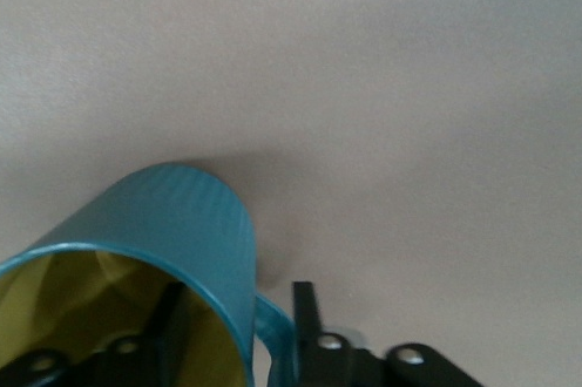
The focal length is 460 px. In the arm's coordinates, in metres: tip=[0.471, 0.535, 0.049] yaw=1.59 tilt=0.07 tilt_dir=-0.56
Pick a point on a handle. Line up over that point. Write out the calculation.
Handle: pixel (275, 328)
Where the gripper would land: (248, 252)
Offset right in the image ≈ 0.013 m
Offset up in the image ≈ -0.005 m
Image right, in the arm's axes = (cos(yaw), sin(yaw)) = (cos(1.59), sin(1.59)) = (-0.019, 1.000)
Image up, in the arm's axes = (-sin(yaw), cos(yaw)) = (-1.000, -0.019)
Move = offset right × image right + offset up × image up = 0.013 × (-0.019, 1.000) + (-0.005) × (-1.000, -0.019) = (0.005, 0.013) m
Target = tip + move = (0.471, 0.535) + (0.005, 0.013) = (0.476, 0.548) m
Distance to move = √(0.005² + 0.013²) = 0.014 m
Lined up already (within 0.02 m)? 0.014 < 0.02, so yes
